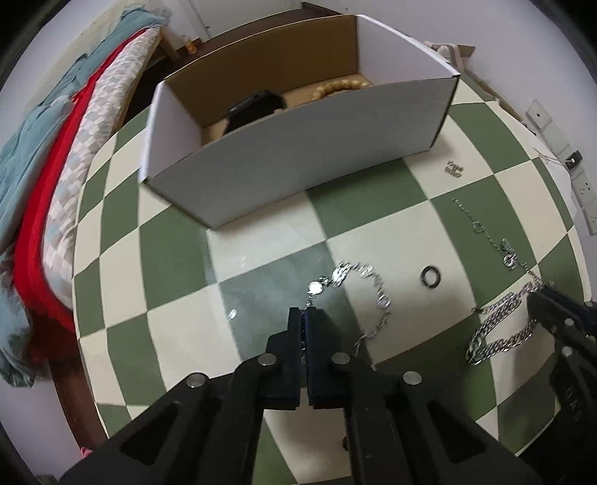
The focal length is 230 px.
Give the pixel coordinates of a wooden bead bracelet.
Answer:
(340, 88)

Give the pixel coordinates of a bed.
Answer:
(56, 168)

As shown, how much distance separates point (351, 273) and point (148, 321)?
0.161m

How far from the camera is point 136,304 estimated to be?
0.157 meters

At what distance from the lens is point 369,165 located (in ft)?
0.478

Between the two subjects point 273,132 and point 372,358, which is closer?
point 273,132

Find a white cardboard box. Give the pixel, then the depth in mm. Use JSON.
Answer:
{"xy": [299, 149], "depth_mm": 111}

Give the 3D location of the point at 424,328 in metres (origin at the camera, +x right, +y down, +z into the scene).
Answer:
(0.074, 0.045, 0.117)

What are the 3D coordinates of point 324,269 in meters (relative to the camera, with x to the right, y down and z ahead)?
(0.014, 0.010, 0.137)

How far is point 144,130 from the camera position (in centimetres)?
22.2

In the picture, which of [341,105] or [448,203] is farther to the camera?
[448,203]

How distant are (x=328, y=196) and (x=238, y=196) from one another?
0.058 m

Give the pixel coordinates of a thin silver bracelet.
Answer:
[382, 296]

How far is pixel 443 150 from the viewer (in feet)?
0.464

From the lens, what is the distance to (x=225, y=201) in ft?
0.431

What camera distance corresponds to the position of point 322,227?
0.471 feet

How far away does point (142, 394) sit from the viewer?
0.136m

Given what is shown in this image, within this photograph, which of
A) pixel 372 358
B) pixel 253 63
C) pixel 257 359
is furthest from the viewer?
pixel 253 63

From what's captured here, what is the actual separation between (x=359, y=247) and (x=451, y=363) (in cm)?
9.7

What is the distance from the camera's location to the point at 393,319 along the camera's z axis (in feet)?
0.402

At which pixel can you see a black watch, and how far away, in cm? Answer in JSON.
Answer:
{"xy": [254, 108], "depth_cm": 14.9}

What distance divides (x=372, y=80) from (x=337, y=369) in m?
0.230
